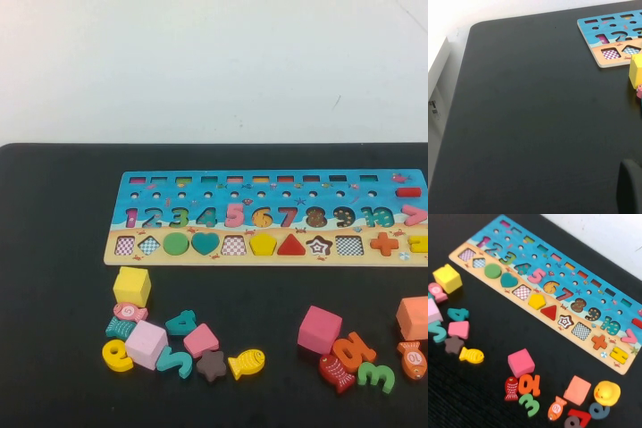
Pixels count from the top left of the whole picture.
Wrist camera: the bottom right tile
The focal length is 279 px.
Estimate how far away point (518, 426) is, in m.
0.490
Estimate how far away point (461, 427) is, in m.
0.470
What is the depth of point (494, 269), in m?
0.618
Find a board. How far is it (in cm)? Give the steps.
Location: (637, 318)
Endpoints: (474, 235), (641, 346)
Size in the image = √((641 - 474)² + (346 - 235)²) = 201 px
Real size ≈ 46.2 cm
Depth = focal length · real size / size in the image = 279 · 46.2 / 201 = 64.1 cm
